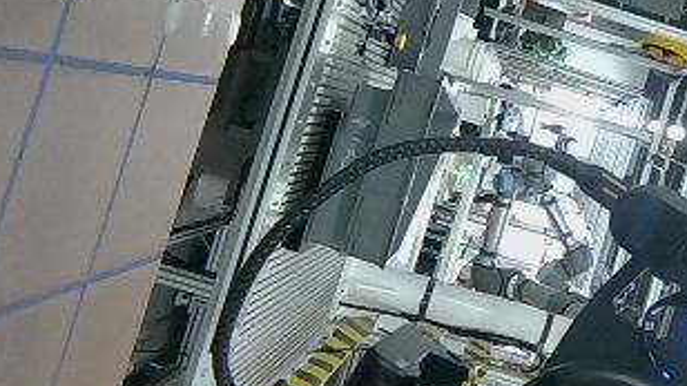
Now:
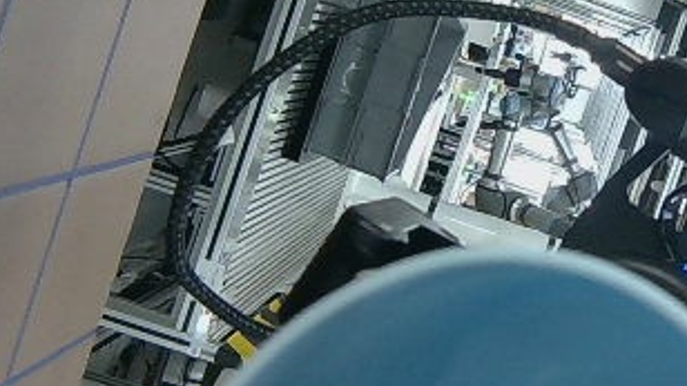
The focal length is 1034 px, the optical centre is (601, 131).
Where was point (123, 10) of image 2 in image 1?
[135, 121]
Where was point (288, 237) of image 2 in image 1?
[289, 325]
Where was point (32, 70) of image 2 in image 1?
[51, 185]
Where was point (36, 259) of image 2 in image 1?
[52, 366]
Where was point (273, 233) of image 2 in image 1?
[274, 322]
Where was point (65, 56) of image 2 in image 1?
[82, 170]
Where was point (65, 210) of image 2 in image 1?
[79, 316]
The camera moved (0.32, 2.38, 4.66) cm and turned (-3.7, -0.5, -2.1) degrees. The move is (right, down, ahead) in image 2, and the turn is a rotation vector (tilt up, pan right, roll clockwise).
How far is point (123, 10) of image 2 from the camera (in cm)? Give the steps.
In image 1: (135, 121)
Lens distortion: small
Corrected for the turn = (135, 121) rotated by (3.7, 0.5, 2.1) degrees = (146, 37)
Parallax in y = 37 - 10 = 27 px
Pixels from centre = 37 - 131 = -94 px
Depth = (focal length * move down - pixels from centre * move ahead) / parallax = (1034 * 2.38 - (-94) * 4.66) / 27 = (2460.92 - (-438.04)) / 27 = 2898.96 / 27 = 107.4 cm
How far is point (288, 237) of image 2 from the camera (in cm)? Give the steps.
In image 1: (289, 325)
Lens distortion: small
Corrected for the turn = (289, 325) rotated by (3.7, 0.5, 2.1) degrees = (296, 245)
Parallax in x = 296 - 288 = 8 px, too small to triangulate
Depth by eye ~ 247.7 cm
